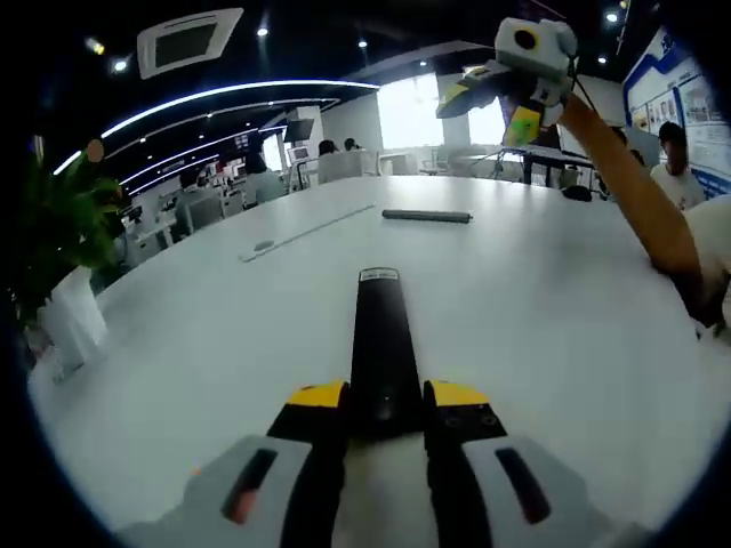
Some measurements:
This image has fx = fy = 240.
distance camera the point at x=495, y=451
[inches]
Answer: 2.0 in
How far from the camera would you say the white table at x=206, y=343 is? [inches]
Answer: 6.8 in
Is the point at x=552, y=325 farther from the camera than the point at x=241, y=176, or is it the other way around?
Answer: The point at x=241, y=176
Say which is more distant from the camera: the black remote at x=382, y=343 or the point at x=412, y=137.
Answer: The point at x=412, y=137
